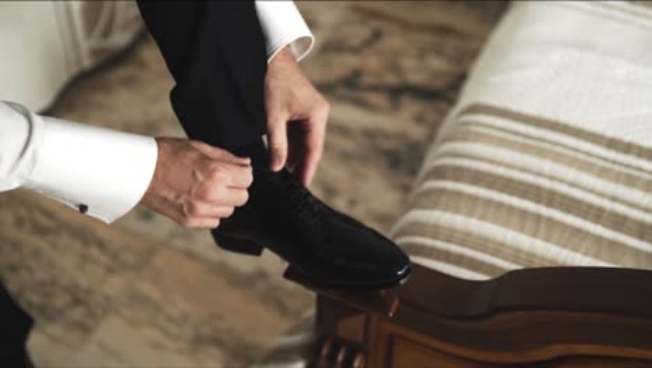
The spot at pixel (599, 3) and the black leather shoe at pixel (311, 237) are 0.68 metres apart.
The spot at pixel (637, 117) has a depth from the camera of 1.80 metres.
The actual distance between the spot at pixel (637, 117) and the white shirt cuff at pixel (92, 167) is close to 0.80 metres.
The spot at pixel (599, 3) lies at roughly 2.00 metres from the camera.
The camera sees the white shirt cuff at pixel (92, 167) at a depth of 1.57 metres.
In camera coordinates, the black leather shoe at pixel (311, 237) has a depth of 1.66 metres.
